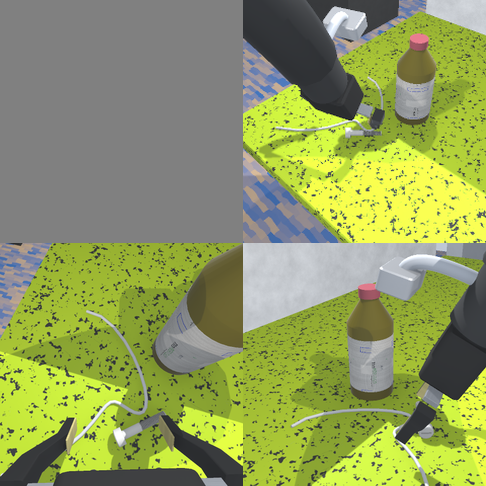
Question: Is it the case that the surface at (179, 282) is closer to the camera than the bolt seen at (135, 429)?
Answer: no

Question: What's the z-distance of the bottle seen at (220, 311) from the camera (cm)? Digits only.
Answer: 9.0

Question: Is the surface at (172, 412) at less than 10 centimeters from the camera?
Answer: no

